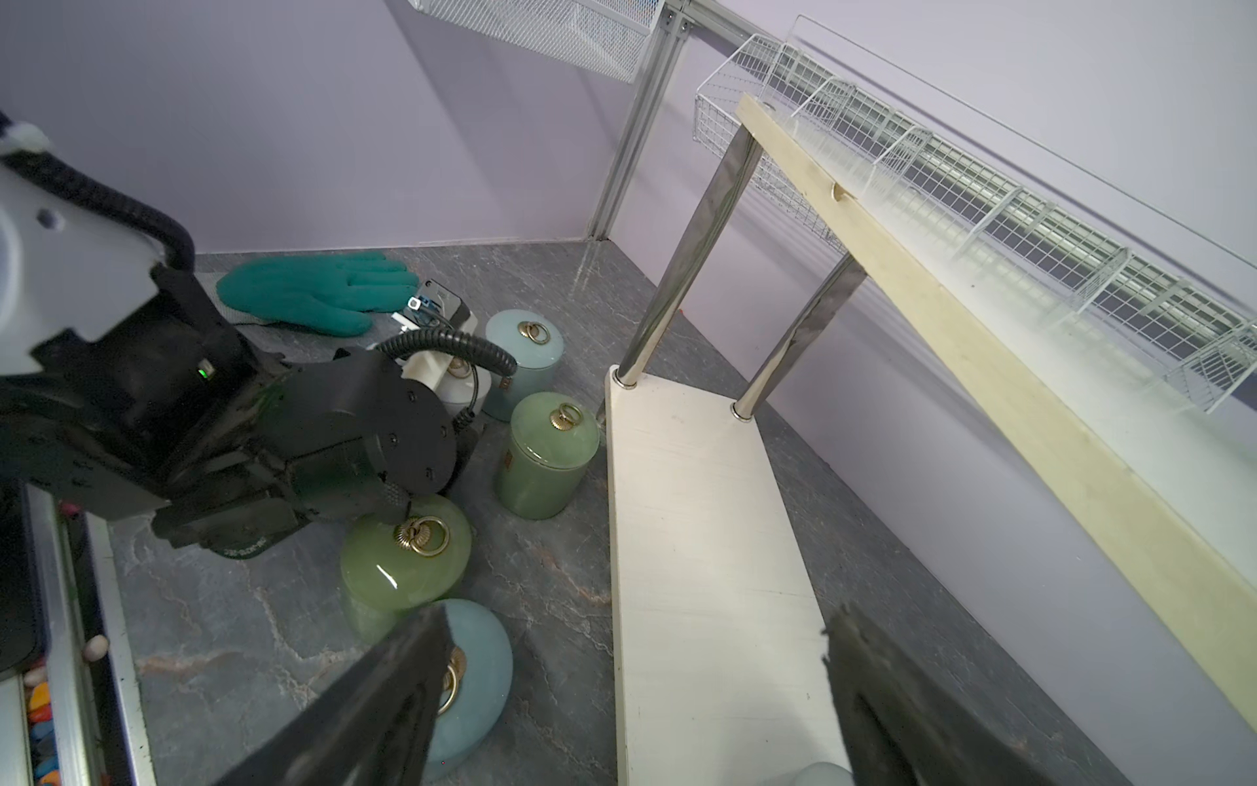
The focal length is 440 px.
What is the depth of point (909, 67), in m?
0.518
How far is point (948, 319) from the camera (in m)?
0.147
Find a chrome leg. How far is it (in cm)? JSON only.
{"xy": [787, 355], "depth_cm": 50.2}
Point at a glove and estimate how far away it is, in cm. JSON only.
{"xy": [320, 290], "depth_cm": 47.2}
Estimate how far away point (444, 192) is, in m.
0.634
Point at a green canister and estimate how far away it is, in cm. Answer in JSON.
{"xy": [552, 449], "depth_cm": 37.0}
